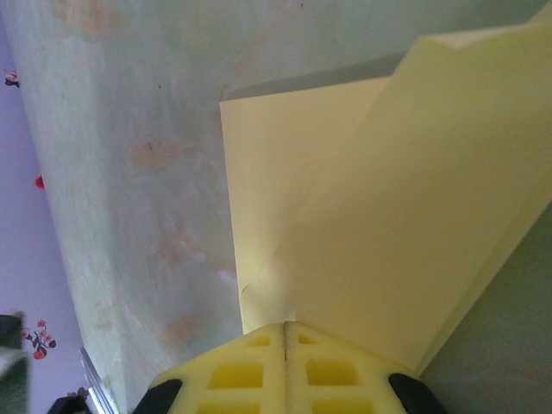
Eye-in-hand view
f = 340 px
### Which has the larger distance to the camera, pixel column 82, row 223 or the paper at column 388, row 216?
Pixel column 82, row 223.

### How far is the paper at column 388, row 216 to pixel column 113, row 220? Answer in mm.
Approx. 215 mm.

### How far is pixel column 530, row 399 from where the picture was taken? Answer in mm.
Approx. 52 mm.

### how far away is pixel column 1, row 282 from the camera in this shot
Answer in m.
Approx. 0.553 m.

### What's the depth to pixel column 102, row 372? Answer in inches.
Approx. 17.8 in.

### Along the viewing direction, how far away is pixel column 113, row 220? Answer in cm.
Approx. 23.0 cm.

